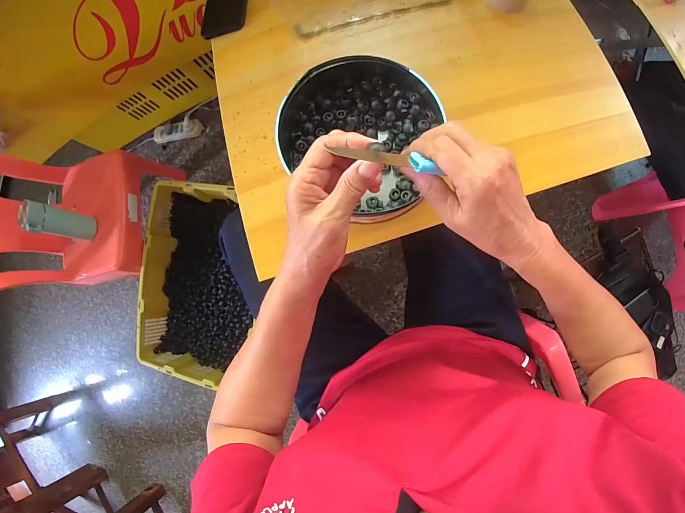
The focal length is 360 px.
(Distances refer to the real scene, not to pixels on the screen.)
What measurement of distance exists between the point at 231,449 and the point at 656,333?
73.8 centimetres

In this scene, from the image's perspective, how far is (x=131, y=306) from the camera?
1064 millimetres

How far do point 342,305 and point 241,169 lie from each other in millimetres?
255

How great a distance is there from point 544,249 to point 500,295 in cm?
27.2

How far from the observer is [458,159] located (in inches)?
9.97

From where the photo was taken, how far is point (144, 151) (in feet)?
3.56

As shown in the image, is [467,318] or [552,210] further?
[552,210]

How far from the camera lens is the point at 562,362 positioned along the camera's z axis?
422 mm

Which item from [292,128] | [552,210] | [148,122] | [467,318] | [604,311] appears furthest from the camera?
[148,122]

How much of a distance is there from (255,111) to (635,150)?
0.56 m

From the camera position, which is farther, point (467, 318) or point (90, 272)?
point (90, 272)

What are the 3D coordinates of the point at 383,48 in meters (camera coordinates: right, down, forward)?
(0.052, -0.292, 0.439)

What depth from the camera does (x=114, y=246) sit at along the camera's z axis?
76.3 cm

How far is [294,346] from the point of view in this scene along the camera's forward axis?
343mm

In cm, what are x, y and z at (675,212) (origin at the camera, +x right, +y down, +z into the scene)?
(70.8, -8.5, 51.2)

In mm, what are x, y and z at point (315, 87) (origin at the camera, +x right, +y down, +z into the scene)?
(-40, -223, 436)

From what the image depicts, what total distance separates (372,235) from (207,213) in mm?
608

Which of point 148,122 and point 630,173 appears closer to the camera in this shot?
point 630,173

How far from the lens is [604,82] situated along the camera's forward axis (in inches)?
15.04

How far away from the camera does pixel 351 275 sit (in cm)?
97.2

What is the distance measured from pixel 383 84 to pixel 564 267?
1.012ft

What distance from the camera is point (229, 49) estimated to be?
1.570ft

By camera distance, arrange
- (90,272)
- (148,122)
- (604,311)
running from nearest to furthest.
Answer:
1. (604,311)
2. (90,272)
3. (148,122)
